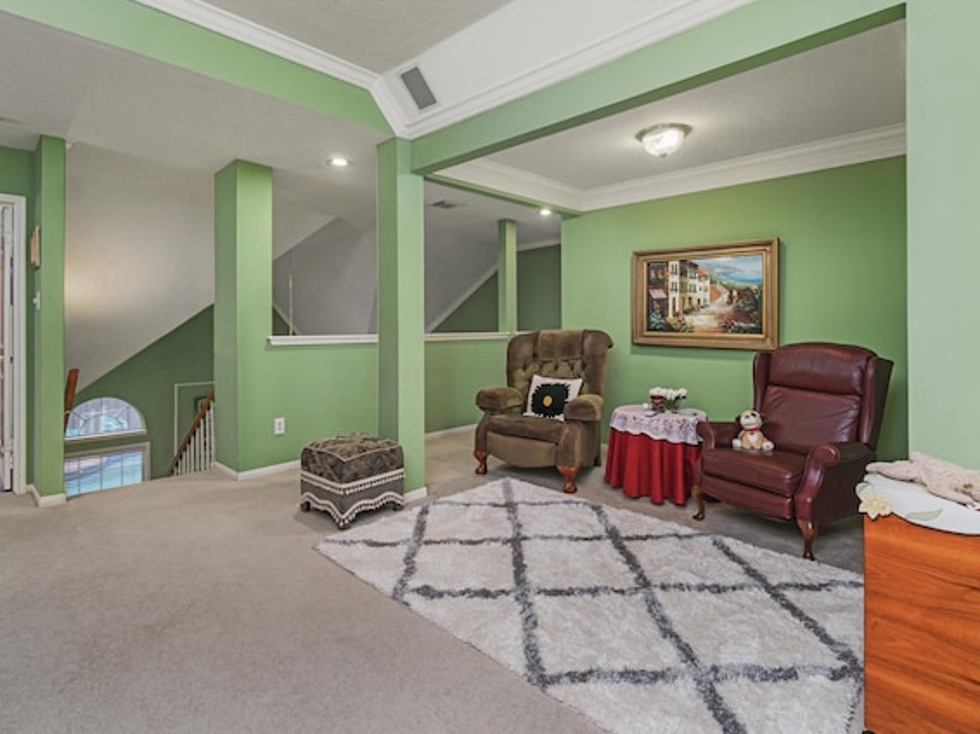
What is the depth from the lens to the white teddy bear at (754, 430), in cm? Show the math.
Edge pixels: (752, 409), (752, 451)
True size across the view ~ 24.2 cm
Size in pixels = 451 - 409 = 42 px
Focal length ~ 550 px
Depth = focal length * true size / size in pixels = 550 * 24.2 / 42 = 316.9 cm
